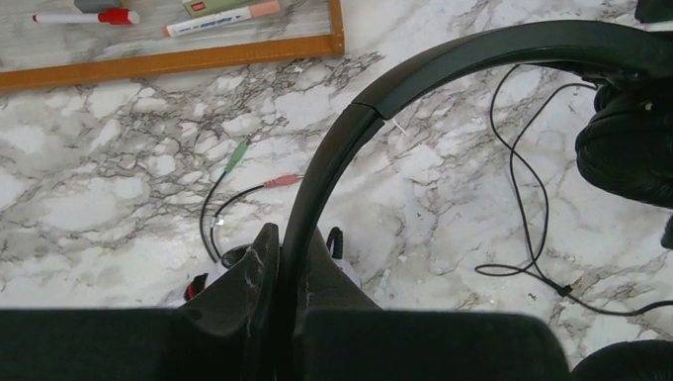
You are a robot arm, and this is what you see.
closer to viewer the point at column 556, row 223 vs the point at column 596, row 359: the point at column 596, row 359
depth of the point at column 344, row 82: 17.7in
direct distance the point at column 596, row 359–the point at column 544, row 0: 16.4in
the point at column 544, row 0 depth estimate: 18.2in
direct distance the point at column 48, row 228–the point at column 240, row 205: 8.0in
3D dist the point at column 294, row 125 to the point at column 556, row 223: 11.2in
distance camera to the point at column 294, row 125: 17.5in
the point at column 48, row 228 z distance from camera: 16.9in
